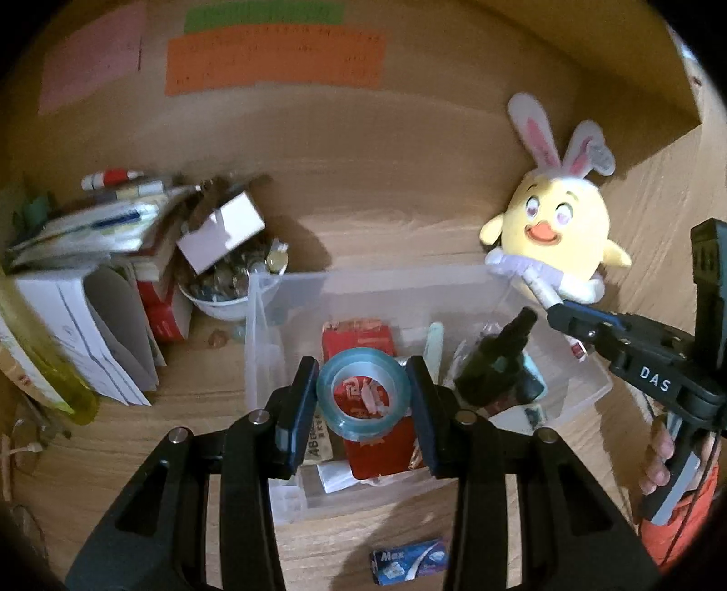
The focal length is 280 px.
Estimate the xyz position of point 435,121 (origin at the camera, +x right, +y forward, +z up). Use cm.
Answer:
(8.0, 26.0, 19.2)

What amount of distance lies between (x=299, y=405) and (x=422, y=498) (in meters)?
0.143

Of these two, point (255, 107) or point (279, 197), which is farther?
point (279, 197)

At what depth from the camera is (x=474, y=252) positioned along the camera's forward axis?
40.8cm

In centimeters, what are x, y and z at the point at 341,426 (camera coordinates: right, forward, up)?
(-0.8, 10.1, -5.2)

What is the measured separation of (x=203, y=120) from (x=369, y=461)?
308mm

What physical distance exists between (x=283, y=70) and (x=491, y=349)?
296 millimetres

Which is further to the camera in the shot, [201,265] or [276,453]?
[201,265]

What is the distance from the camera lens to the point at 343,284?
8.44 inches

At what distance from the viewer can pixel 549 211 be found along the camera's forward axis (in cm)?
26.6

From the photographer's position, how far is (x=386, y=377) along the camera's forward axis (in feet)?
0.379

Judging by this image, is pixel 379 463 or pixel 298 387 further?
pixel 379 463

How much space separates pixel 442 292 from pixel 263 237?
18.0 centimetres

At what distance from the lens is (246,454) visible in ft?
0.198

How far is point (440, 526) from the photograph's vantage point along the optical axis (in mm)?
138

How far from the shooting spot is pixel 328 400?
10.5cm

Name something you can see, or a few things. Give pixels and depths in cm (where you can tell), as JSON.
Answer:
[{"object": "dark green bottle", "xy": [495, 368], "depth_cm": 18.5}, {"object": "wooden desk", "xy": [400, 237], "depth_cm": 35.3}, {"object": "red packet", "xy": [359, 341]}, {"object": "clear plastic bin", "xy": [586, 378]}]

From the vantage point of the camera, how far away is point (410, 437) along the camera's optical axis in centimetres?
17.1
